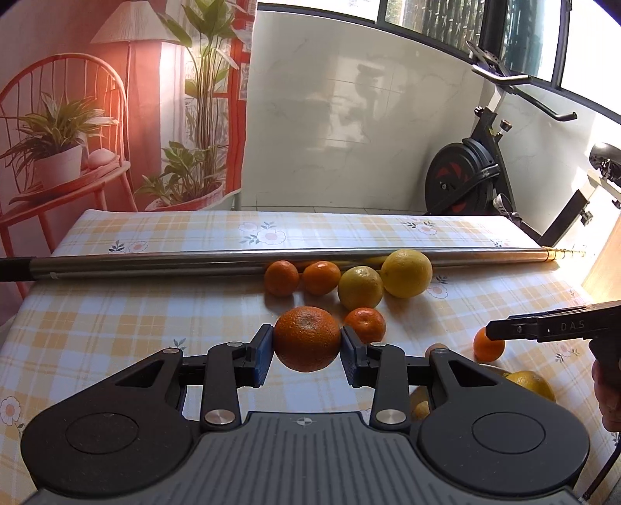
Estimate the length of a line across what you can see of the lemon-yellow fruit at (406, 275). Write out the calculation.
True span ≈ 5.3 cm
Endpoints: (406, 249), (406, 298)
Span in pixels = 298 − 249 = 49 px
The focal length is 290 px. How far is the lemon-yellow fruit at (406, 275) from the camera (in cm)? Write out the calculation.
Depth = focal length × true span / span in pixels = 290 × 5.3 / 49 = 31.4 cm
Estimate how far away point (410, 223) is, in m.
0.487
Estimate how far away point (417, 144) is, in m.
1.429
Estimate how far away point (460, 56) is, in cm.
111.7
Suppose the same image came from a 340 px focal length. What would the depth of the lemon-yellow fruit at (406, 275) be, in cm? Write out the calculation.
Depth = focal length × true span / span in pixels = 340 × 5.3 / 49 = 36.8 cm
